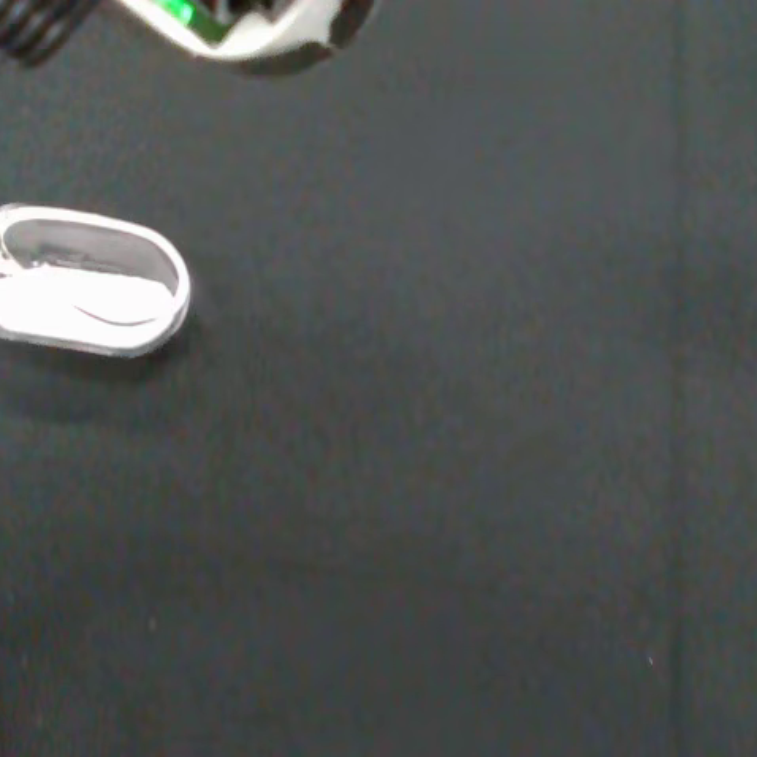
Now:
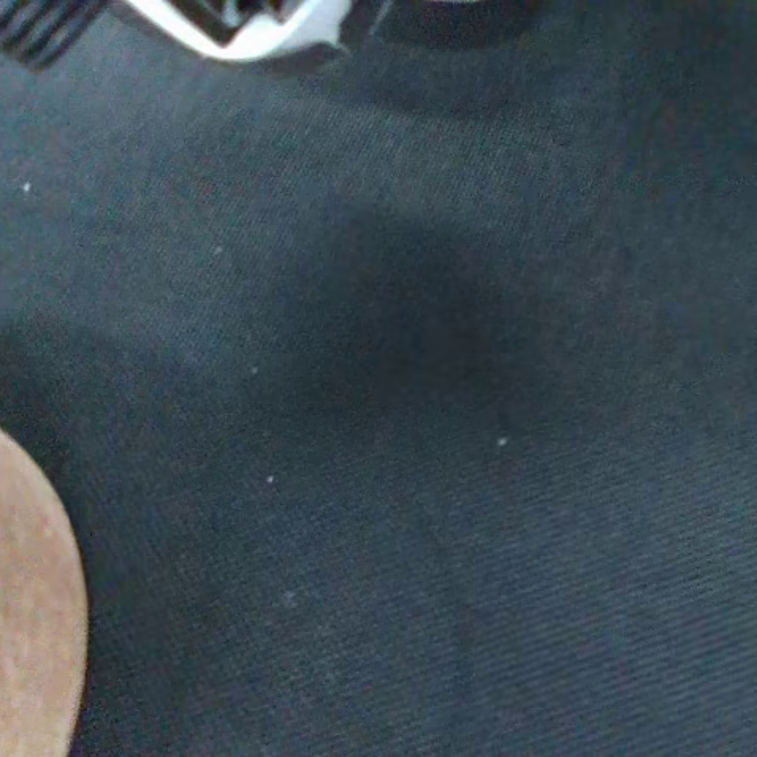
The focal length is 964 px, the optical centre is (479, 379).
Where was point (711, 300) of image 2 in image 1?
[267, 532]
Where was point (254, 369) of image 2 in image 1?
[9, 593]
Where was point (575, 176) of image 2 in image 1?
[196, 464]
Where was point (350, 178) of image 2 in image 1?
[63, 471]
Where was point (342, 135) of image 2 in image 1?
[57, 443]
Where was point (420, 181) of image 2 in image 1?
[106, 471]
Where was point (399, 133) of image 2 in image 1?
[93, 441]
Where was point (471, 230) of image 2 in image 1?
[136, 499]
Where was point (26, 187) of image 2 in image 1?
out of view
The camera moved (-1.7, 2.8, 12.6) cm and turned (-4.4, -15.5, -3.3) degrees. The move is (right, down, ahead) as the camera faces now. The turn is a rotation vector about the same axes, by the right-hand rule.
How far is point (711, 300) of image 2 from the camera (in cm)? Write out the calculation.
Same point in image 1: (267, 532)
Lens distortion: small
Corrected for the turn = (267, 532) rotated by (4.4, 15.5, 3.3) degrees = (526, 449)
Parallax in x = 526 - 711 = -185 px
Pixels from centre = 526 - 479 = 47 px
Depth = (focal length * move right - pixels from centre * move ahead) / parallax = (964 * (-1.7) - 47 * 12.6) / (-185) = (-1638.8 - 592.2) / (-185) = -2231 / (-185) = 12.1 cm
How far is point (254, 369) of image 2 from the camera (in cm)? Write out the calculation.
Same point in image 1: (9, 593)
Lens distortion: small
Corrected for the turn = (9, 593) rotated by (4.4, 15.5, 3.3) degrees = (296, 484)
Parallax in y = 484 - 369 = 115 px
Pixels from centre = 484 - 379 = 105 px
Depth = (focal length * move down - pixels from centre * move ahead) / parallax = (964 * 2.8 - 105 * 12.6) / 115 = (2699.2 - 1323) / 115 = 1376.2 / 115 = 12.0 cm
